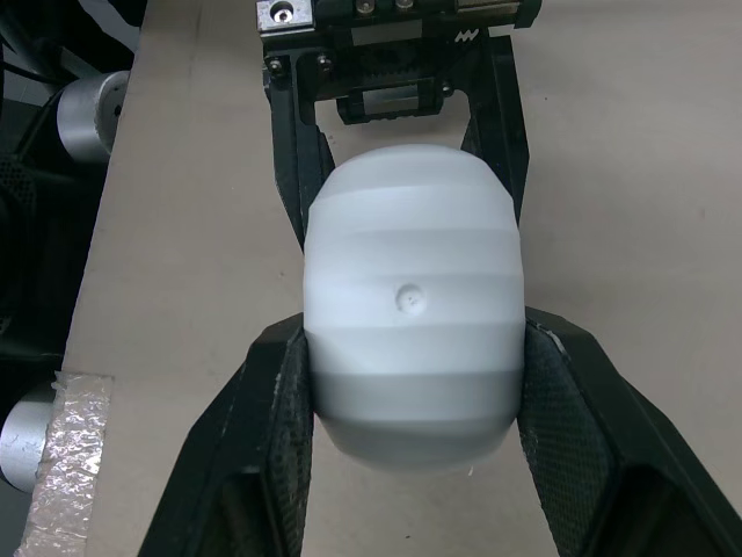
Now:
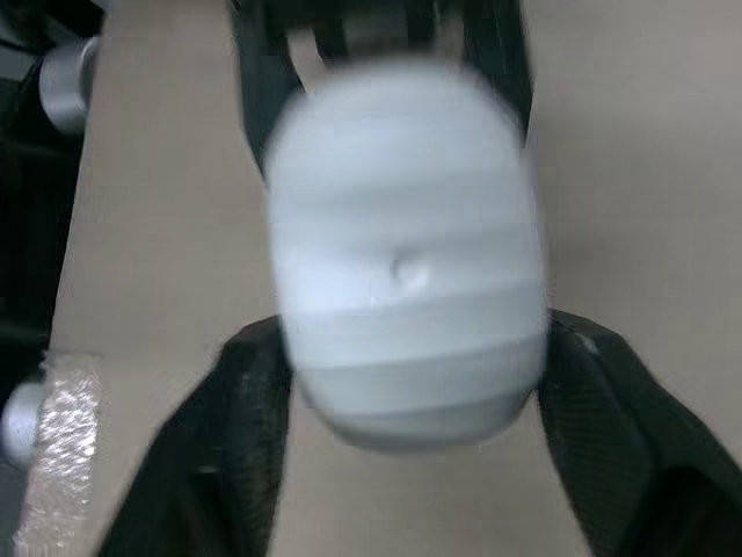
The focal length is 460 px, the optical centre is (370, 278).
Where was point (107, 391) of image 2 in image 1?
[113, 413]
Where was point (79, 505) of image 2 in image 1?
[81, 523]
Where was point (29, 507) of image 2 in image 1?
[31, 525]
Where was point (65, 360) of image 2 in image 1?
[76, 381]
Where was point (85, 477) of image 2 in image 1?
[88, 495]
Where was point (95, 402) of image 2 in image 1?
[102, 422]
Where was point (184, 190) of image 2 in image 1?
[199, 226]
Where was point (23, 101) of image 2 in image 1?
[42, 130]
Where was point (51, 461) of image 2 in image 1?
[56, 479]
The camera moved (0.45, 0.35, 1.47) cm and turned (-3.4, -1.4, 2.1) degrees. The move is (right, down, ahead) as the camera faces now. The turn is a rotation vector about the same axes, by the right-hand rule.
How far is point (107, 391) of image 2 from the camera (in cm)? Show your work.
In image 1: (113, 413)
Lens distortion: small
Without the rotation = (113, 413) rotated by (3.4, 1.4, -2.1) degrees = (136, 391)
Parallax in x = 136 - 107 = 29 px
Pixels from centre = 136 - 370 = -234 px
Depth = (focal length × move right - pixels from centre × move ahead) / parallax = (460 × 0.45 - (-234) × 1.47) / 29 = (207 - (-343.98)) / 29 = 550.98 / 29 = 19.0 cm
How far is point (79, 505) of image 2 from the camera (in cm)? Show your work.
In image 1: (81, 523)
Lens distortion: small
Without the rotation = (81, 523) rotated by (3.4, 1.4, -2.1) degrees = (113, 495)
Parallax in x = 113 - 79 = 34 px
Pixels from centre = 113 - 370 = -257 px
Depth = (focal length × move right - pixels from centre × move ahead) / parallax = (460 × 0.45 - (-257) × 1.47) / 34 = (207 - (-377.79)) / 34 = 584.79 / 34 = 17.2 cm
